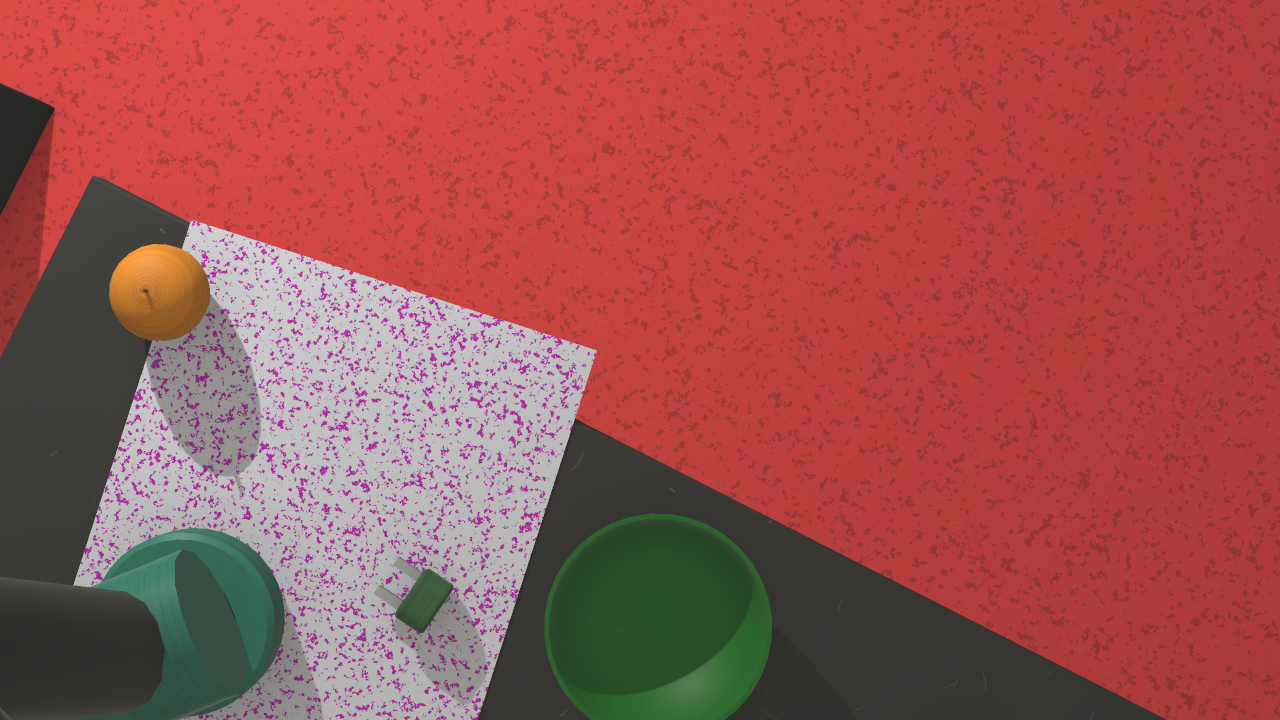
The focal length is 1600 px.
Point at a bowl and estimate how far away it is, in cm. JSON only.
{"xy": [658, 622], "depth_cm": 103.9}
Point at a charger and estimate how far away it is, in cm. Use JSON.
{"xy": [418, 597], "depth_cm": 101.7}
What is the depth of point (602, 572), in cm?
103.2
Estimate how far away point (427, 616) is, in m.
1.02
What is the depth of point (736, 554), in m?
1.00
